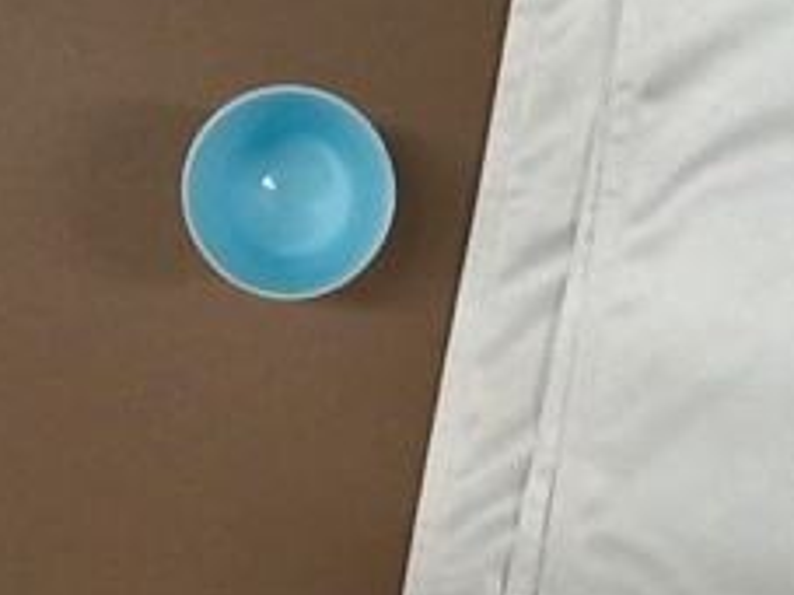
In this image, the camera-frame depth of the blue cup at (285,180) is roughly 56.7 centimetres.
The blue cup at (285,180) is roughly 8.3 centimetres across.
